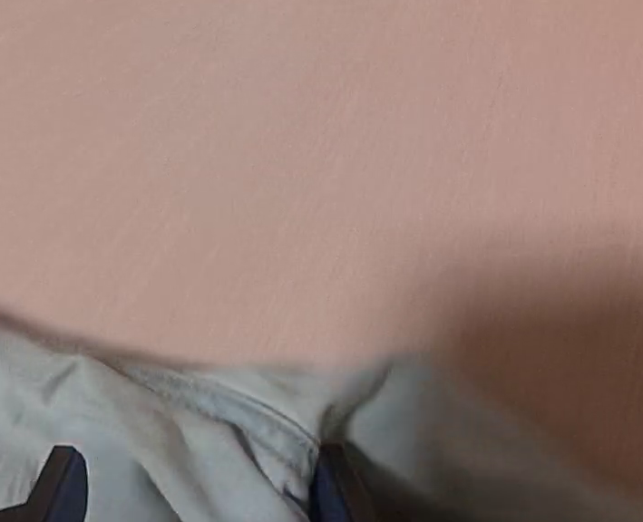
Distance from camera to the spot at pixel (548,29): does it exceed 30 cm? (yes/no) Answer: No.
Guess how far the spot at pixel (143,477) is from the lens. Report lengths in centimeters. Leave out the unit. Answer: 13.6
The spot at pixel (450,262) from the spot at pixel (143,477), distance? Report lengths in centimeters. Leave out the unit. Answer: 9.8
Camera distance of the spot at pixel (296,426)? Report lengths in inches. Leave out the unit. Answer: 5.1
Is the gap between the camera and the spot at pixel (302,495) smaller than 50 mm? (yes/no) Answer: No.
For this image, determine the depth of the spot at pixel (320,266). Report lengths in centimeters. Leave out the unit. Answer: 15.0
